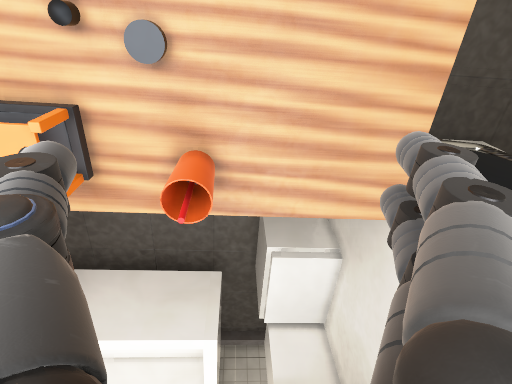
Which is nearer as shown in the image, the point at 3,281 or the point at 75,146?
the point at 3,281

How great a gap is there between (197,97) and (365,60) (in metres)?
0.287

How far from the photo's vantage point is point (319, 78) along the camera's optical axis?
0.501m

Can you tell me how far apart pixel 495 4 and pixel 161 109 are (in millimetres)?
1388

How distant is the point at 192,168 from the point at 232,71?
173 millimetres

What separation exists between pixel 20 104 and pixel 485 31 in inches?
61.67

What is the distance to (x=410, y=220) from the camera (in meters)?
0.133

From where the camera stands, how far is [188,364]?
179.8 cm

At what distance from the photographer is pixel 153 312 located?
1335mm

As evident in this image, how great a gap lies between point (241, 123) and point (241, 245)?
120.7 cm

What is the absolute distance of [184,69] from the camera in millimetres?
483

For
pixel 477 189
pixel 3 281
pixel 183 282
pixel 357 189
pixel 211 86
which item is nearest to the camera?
pixel 3 281

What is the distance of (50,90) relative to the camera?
488 millimetres

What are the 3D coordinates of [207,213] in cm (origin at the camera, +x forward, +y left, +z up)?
(46.8, 7.6, -3.4)

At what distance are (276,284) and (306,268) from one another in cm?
14.9

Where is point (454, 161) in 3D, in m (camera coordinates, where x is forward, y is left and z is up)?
(0.110, -0.074, 0.011)

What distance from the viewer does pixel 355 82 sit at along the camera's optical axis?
0.507m

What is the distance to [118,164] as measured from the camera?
0.558 metres

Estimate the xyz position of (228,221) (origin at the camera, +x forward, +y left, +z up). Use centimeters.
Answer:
(157.7, 14.6, -15.7)

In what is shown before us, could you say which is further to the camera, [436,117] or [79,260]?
[79,260]

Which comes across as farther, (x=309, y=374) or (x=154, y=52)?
(x=309, y=374)

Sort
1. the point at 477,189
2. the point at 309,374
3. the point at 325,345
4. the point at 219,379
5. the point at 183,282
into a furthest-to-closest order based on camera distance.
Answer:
the point at 219,379 → the point at 183,282 → the point at 325,345 → the point at 309,374 → the point at 477,189

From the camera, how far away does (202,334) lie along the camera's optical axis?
125.7cm
